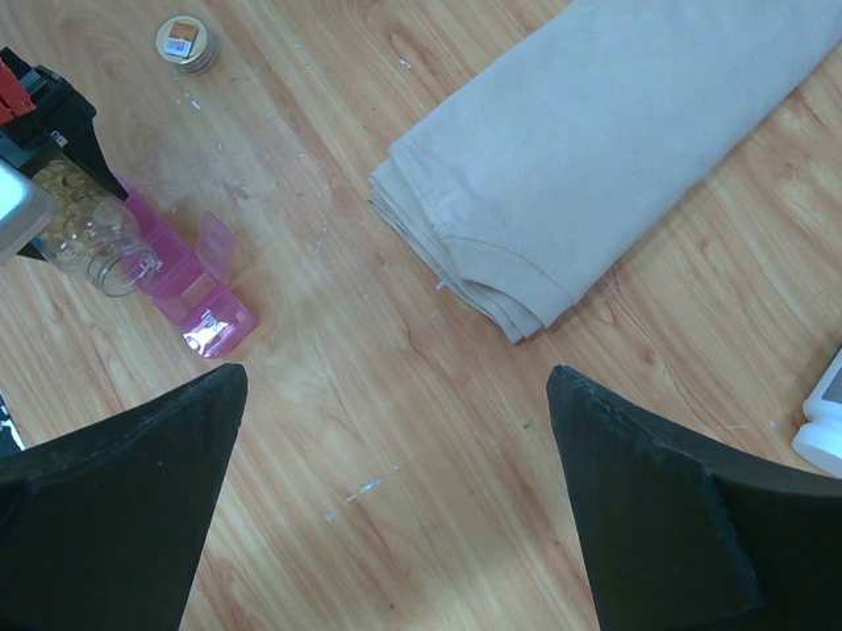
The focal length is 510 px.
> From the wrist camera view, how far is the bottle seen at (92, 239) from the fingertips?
About 8.7 in
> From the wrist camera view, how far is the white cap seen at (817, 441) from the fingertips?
About 10.7 in
